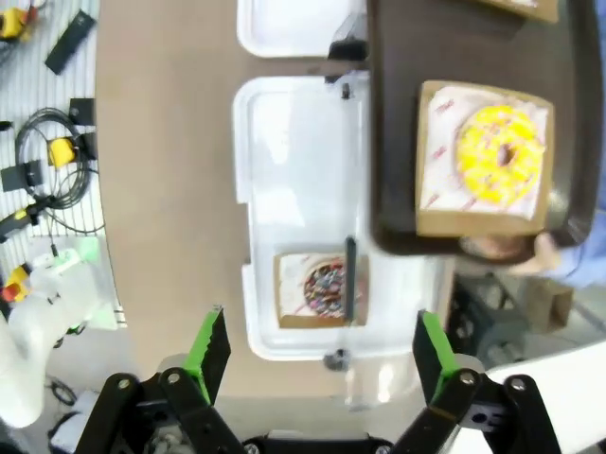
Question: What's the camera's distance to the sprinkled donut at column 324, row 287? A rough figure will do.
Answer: About 52 centimetres

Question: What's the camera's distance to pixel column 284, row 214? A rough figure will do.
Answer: About 51 centimetres

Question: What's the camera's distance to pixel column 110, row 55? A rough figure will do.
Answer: About 44 centimetres

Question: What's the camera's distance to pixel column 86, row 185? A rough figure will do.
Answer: About 63 centimetres

